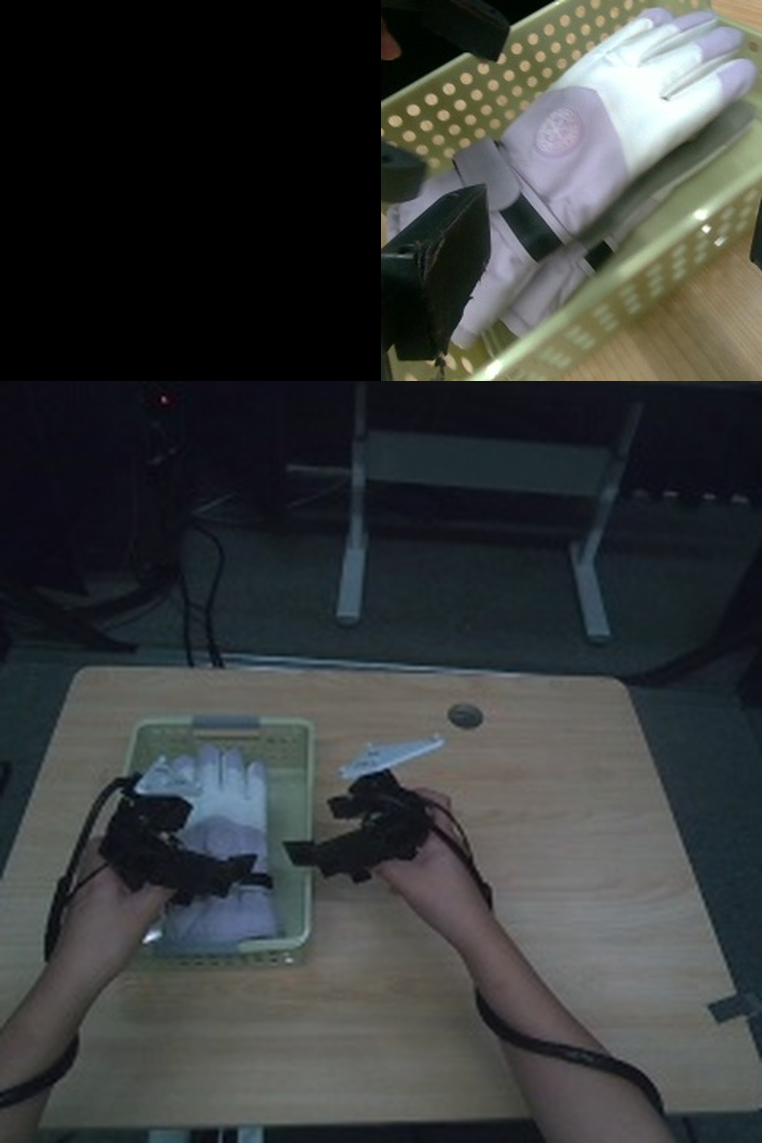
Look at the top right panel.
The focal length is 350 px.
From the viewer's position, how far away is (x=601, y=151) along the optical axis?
0.19 metres

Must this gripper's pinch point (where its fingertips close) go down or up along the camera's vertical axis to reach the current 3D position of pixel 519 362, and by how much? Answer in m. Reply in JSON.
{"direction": "down", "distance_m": 0.056}

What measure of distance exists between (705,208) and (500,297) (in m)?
0.11

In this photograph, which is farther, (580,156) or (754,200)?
(580,156)

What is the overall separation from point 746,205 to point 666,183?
0.07 metres

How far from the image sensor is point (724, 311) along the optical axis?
18.4 cm

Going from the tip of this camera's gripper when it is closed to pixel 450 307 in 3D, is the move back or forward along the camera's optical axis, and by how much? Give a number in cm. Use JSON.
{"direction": "back", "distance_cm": 3.8}

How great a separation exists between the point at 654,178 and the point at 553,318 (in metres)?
0.13

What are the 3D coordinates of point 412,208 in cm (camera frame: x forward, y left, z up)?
(19.0, 8.6, -1.0)

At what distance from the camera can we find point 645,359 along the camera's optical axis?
0.18m

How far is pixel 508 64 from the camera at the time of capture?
0.896 feet

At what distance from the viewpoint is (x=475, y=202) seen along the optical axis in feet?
0.28

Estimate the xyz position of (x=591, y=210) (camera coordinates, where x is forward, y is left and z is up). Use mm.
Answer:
(181, -11, -10)

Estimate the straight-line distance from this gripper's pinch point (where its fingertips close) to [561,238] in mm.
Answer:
70

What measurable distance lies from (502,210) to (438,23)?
103mm

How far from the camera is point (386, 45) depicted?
0.17 metres

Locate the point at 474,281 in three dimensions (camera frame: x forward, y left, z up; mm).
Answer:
(87, 24, -23)

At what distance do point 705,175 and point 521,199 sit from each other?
0.423ft

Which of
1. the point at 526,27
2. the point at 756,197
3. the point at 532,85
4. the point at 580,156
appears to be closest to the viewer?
the point at 756,197

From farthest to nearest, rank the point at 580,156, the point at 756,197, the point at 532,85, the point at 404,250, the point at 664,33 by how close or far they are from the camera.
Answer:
the point at 532,85
the point at 664,33
the point at 580,156
the point at 756,197
the point at 404,250

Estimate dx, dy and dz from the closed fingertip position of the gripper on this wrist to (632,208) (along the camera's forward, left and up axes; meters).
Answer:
(0.105, -0.025, -0.005)

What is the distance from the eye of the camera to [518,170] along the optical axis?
19.6 cm

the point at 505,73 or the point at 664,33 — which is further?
the point at 505,73

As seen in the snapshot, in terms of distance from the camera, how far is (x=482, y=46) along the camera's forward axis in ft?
0.62

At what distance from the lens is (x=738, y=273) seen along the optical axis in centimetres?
19.3

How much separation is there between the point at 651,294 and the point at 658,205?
6.9cm

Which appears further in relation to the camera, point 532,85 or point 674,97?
point 532,85
